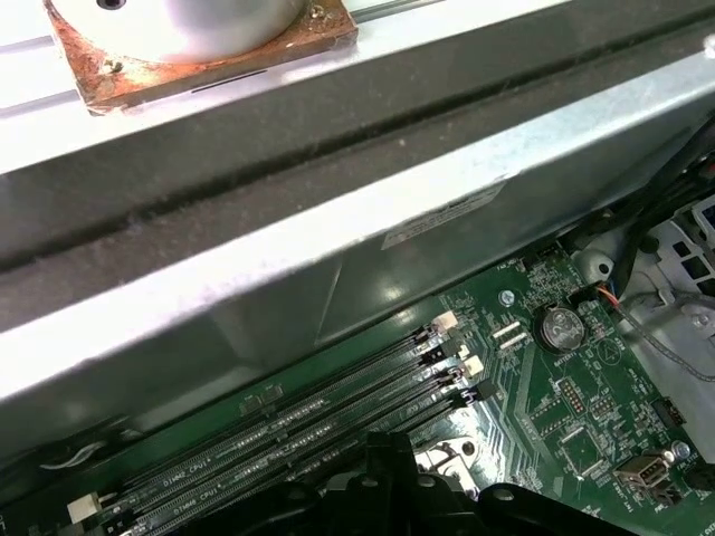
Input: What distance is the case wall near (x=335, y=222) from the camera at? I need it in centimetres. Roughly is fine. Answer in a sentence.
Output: The depth of the case wall near (x=335, y=222) is 4 centimetres.
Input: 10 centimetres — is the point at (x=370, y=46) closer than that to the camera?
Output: no
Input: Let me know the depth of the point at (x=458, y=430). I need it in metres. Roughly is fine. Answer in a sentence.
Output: The estimated depth of the point at (x=458, y=430) from the camera is 0.18 metres.
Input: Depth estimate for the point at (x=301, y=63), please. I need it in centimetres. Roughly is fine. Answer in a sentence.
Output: The camera sees the point at (x=301, y=63) at a depth of 26 centimetres.
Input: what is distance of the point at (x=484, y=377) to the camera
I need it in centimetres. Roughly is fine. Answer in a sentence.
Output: In this image, the depth of the point at (x=484, y=377) is roughly 18 centimetres.
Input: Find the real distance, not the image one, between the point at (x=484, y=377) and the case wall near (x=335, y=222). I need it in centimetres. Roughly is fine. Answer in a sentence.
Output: The real-world distance between the point at (x=484, y=377) and the case wall near (x=335, y=222) is approximately 16 centimetres.
